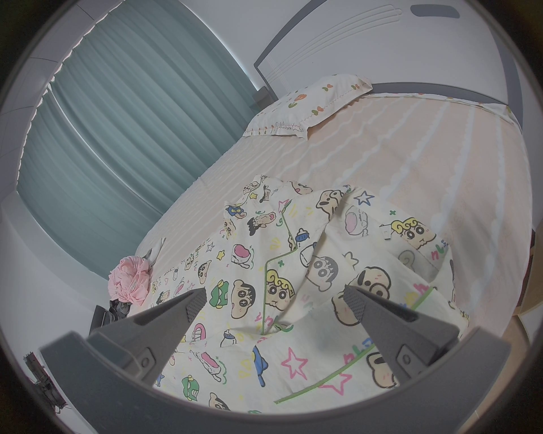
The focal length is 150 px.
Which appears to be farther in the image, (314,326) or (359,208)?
(359,208)

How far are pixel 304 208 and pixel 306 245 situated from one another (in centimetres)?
5.3

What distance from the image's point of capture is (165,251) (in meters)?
0.518

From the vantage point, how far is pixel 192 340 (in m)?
0.184

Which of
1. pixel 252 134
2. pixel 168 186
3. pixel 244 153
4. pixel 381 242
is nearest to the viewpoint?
pixel 381 242

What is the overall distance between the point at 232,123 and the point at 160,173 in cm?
89.0

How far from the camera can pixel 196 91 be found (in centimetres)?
101.1

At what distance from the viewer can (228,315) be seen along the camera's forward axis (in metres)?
0.182

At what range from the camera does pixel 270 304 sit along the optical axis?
151 mm

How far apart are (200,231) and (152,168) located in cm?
133.5

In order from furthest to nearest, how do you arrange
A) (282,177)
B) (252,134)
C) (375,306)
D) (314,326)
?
(252,134), (282,177), (314,326), (375,306)

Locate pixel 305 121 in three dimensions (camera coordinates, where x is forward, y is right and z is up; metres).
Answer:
(0.380, 0.100, 0.281)

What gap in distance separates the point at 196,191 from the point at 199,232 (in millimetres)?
506

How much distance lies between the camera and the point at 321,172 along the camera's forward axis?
0.267 meters

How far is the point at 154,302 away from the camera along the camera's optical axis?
0.309 meters

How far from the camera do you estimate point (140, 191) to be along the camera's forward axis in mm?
1198

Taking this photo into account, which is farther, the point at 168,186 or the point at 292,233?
the point at 168,186

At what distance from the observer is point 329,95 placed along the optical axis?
0.387 m

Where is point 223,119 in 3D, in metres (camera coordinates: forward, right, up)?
(1.264, -0.479, 0.980)

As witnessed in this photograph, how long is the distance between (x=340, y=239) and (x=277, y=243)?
0.104 m

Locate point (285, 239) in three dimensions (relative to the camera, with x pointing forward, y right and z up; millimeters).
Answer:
(224, 22, -35)

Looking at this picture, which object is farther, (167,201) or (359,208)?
(167,201)

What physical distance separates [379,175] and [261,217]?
211mm
